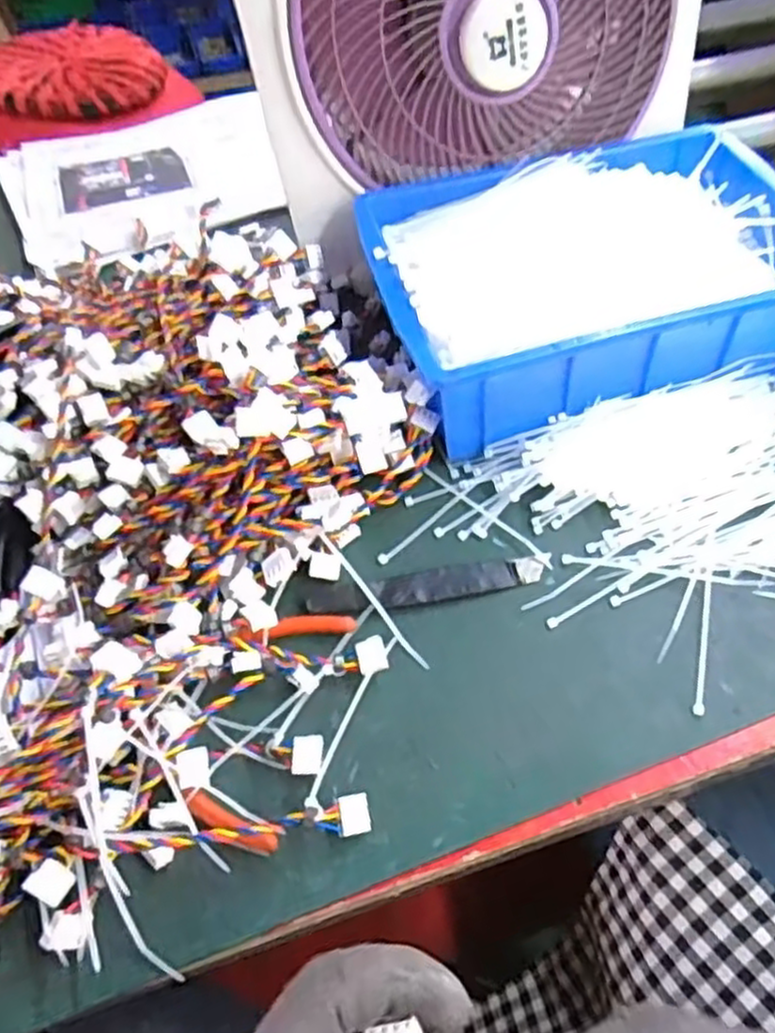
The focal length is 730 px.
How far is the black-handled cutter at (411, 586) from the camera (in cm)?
42.1
